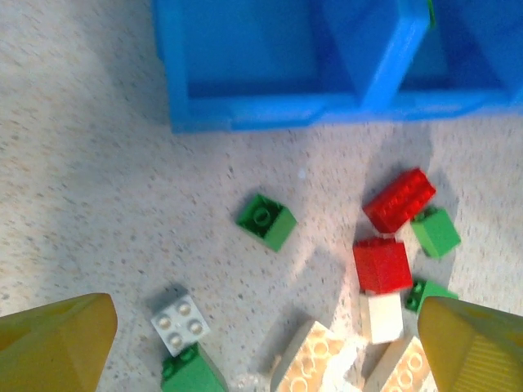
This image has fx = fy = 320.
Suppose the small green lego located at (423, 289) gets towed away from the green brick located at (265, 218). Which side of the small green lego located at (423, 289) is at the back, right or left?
left
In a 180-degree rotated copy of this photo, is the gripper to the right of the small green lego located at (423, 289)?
yes
